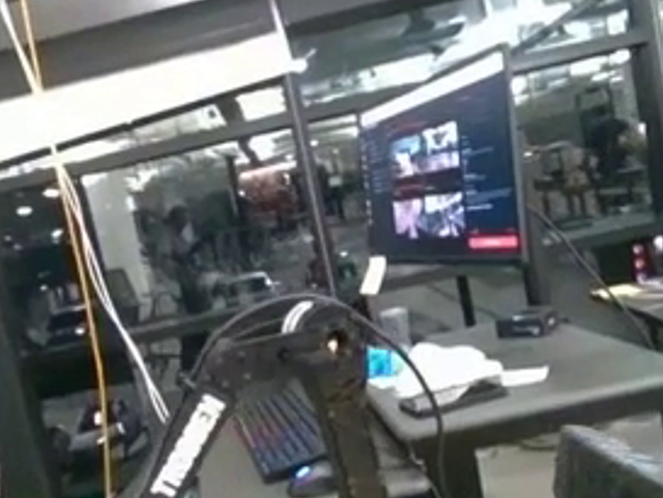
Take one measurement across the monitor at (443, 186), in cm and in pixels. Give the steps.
Actual span ≈ 30.2 cm
Edges: (435, 79), (450, 261)
Span in the image = √((450 - 435)² + (261 - 79)²) = 183 px
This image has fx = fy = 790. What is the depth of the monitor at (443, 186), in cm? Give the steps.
Depth = focal length × actual span / span in the image = 790 × 30.2 / 183 = 130.4 cm
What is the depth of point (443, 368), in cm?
130.1
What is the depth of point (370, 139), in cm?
155.3
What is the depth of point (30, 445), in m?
3.331
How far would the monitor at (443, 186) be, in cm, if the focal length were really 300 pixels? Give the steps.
Depth = focal length × actual span / span in the image = 300 × 30.2 / 183 = 49.5 cm
